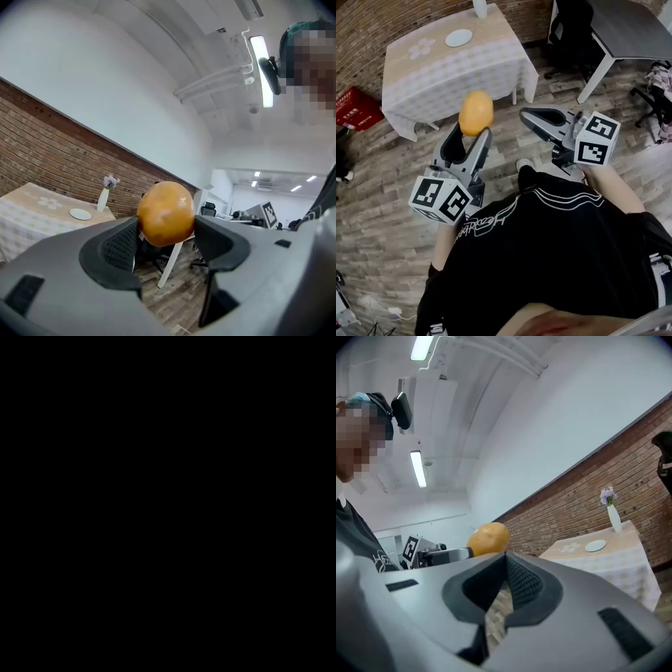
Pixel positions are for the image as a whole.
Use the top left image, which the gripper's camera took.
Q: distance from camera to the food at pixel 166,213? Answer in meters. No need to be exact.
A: 0.08 m
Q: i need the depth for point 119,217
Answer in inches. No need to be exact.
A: 46 in
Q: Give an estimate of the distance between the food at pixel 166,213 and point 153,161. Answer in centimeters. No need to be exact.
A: 132 cm
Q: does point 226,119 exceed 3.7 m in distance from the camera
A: no
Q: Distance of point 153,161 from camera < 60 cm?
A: no
